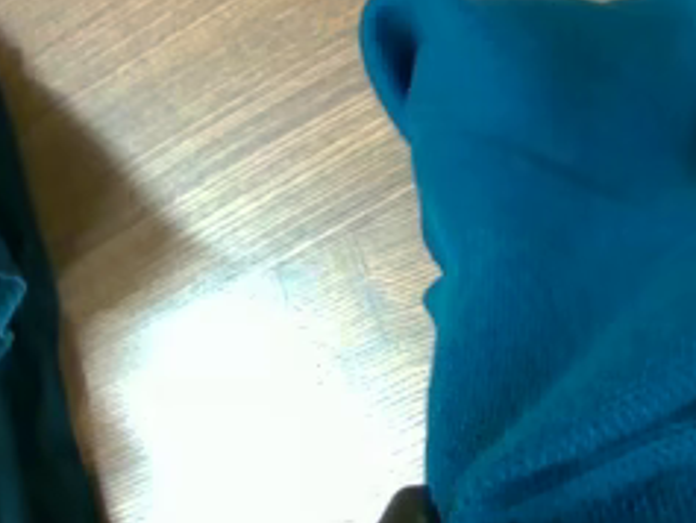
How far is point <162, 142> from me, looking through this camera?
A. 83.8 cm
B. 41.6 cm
B. 41.6 cm
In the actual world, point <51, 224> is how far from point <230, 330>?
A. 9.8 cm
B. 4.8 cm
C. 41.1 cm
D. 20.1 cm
A. 9.8 cm
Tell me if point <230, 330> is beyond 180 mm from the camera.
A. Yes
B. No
A. Yes
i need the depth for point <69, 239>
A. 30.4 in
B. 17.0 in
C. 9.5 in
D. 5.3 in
B. 17.0 in
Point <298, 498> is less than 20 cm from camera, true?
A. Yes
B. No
B. No
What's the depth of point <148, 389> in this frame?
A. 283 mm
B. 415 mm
B. 415 mm
